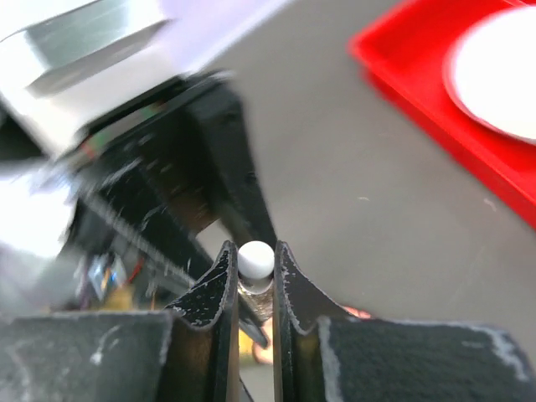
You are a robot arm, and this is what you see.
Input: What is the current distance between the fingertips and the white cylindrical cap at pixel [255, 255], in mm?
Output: 23 mm.
